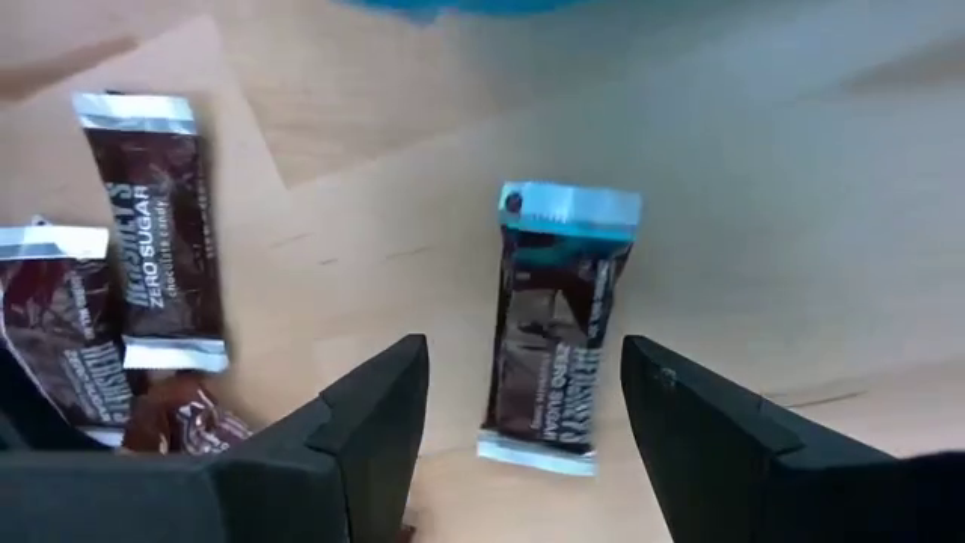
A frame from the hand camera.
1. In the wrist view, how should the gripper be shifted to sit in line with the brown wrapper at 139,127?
9.8 centimetres left, 4.9 centimetres up.
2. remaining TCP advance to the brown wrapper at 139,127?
3.2 centimetres.
